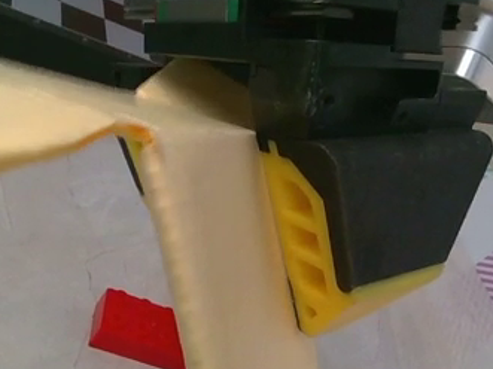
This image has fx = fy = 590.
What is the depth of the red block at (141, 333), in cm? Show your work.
True span ~ 3.5 cm
Edge pixels: (134, 358), (152, 302)
Apparent span = sqrt((152 - 134)**2 + (358 - 302)**2) = 59 px
Depth = focal length * true span / apparent span = 590 * 3.5 / 59 = 35.0 cm
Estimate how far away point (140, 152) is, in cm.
6.9
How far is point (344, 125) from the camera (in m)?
0.127
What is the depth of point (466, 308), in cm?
60.9
